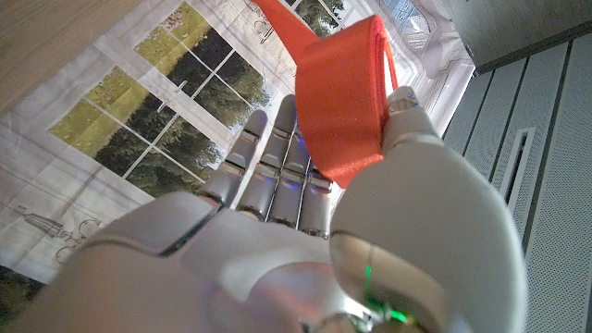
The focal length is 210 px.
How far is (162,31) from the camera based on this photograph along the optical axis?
0.422m

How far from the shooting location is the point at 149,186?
40.8 cm

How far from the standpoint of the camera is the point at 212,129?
1.500 feet

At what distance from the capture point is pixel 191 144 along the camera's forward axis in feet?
1.442

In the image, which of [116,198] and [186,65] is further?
[186,65]

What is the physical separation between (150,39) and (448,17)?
1.004m

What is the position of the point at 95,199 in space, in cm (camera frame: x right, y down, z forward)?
(-37.1, 4.3, 37.4)

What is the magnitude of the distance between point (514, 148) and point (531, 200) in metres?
0.359

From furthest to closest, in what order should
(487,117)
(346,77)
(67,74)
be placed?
(487,117) → (67,74) → (346,77)

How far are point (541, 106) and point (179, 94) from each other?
196.5 cm

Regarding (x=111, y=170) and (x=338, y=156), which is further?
(x=111, y=170)

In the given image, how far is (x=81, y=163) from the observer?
36.8 centimetres

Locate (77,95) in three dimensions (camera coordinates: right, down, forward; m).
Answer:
(-0.396, -0.128, 0.366)

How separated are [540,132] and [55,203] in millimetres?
2027

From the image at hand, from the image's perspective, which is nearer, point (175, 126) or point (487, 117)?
point (175, 126)

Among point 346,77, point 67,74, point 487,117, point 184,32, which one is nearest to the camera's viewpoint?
point 346,77

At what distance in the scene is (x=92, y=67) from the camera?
0.377 m

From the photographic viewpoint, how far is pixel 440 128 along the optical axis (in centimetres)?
76.1

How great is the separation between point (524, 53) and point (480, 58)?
0.254m

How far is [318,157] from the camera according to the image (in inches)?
4.52

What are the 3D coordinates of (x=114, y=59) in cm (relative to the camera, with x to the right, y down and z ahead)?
(-35.1, -20.0, 39.0)

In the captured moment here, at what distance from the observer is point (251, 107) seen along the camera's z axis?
1.611 feet
